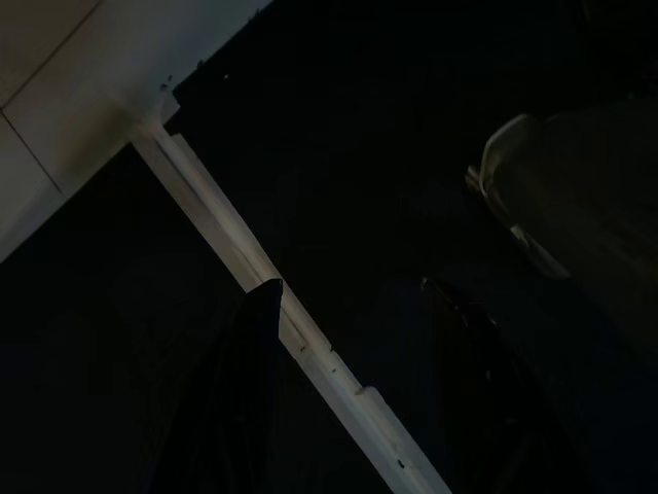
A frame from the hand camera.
Say the depth of pixel column 40, row 182. [metres] Return JSON.
=> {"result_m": 0.686}
How far is it from pixel column 266, row 220 over to pixel column 22, row 165 in metres? Return JSON.
=> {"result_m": 0.428}
What distance is pixel column 216, row 268 from the camera at in metres? Return JSON.
=> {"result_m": 0.656}
So how far away from us is pixel column 501, row 66 in this picture in metres? Return JSON.
=> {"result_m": 0.547}
Camera-to-pixel column 266, row 220 range in metres? Return JSON.
=> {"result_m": 0.631}
I'm trying to figure out if pixel column 22, row 165 or pixel column 490, row 45 is closer to the camera. Which? Return JSON.
=> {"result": "pixel column 490, row 45"}
Tell me the distance from the viewpoint to pixel column 171, row 62. [metres] Return JSON.
=> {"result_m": 0.618}
Quick check: how far is pixel column 171, row 62 from pixel column 216, row 268 in metres? Return JSON.
=> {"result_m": 0.315}
